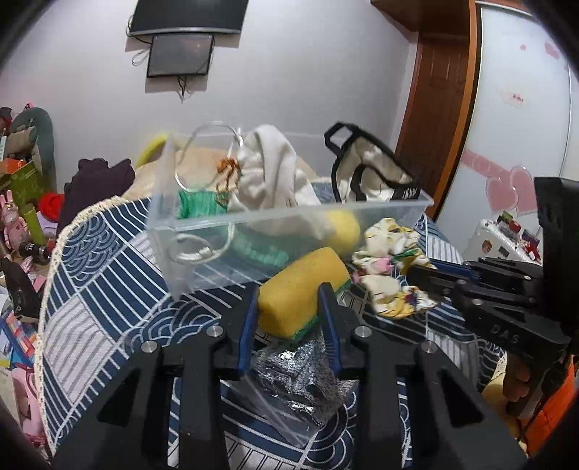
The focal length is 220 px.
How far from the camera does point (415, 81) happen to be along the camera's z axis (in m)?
1.61

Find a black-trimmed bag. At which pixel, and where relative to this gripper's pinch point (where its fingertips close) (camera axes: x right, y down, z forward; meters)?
(364,174), offset (0.088, -0.105, 0.114)

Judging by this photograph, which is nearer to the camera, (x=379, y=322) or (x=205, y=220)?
(x=205, y=220)

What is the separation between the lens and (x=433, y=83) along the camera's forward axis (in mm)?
1444

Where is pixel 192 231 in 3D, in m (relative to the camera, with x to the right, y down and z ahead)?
(-0.055, -0.002, 0.118)

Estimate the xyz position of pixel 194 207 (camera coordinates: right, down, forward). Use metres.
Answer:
(-0.080, -0.023, 0.174)

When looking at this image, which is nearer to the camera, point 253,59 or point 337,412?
point 337,412

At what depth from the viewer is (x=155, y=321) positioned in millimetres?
135

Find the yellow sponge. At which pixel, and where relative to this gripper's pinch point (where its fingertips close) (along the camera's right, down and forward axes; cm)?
[300,289], offset (0.6, -0.4, -1.0)

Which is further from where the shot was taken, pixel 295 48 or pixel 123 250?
pixel 295 48

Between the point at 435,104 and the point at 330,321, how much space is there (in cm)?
234.4

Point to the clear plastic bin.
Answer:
(203, 260)

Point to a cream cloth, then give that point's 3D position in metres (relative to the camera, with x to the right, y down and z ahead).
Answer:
(268, 174), at (-0.016, -0.045, 0.162)

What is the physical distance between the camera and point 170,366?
62 mm

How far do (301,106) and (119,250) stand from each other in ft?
5.52

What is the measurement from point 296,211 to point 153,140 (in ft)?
4.91

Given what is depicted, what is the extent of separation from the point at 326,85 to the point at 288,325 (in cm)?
185.4

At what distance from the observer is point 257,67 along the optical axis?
1188 millimetres

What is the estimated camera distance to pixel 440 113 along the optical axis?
1489 millimetres

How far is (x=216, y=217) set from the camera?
12.1cm

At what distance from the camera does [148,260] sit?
172 millimetres
